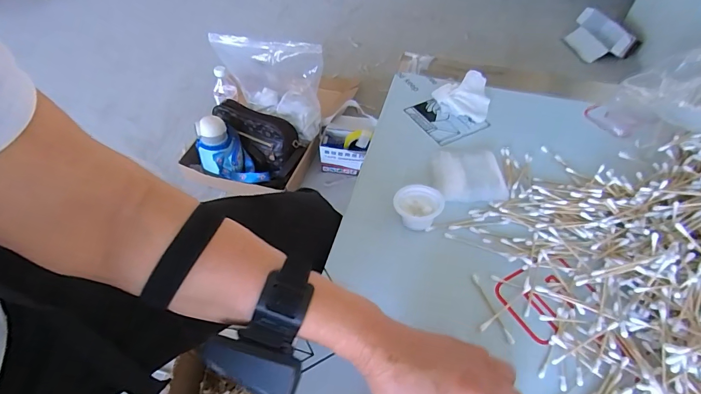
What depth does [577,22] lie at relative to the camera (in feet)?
5.052

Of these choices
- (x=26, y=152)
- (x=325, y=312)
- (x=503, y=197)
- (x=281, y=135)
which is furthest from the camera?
(x=281, y=135)

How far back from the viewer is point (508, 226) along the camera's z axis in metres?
0.432

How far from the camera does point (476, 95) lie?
1.803 ft

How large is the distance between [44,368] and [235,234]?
0.202 m

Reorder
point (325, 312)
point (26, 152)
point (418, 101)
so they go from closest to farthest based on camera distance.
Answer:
1. point (26, 152)
2. point (325, 312)
3. point (418, 101)

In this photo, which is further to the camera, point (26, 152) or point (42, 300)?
point (42, 300)

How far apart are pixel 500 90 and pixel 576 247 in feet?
0.970

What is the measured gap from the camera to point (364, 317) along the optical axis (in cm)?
29.1

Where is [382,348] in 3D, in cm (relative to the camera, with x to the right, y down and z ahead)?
(2.3, 10.9, 27.5)

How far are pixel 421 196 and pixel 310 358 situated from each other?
0.206m

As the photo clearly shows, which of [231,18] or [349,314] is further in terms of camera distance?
[231,18]

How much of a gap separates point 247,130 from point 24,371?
0.775m

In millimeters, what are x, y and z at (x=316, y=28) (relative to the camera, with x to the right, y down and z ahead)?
(-158, -776, 1744)

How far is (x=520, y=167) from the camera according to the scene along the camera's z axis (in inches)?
18.93

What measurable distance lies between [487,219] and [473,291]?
9.0 centimetres

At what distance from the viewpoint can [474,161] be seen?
0.487 metres

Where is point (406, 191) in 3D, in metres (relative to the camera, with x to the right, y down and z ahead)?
(0.064, -0.006, 0.434)

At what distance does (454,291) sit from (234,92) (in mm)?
951

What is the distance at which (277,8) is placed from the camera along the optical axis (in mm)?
1789

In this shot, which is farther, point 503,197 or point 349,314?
point 503,197

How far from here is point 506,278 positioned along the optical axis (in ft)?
1.285

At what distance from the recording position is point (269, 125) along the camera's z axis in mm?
988
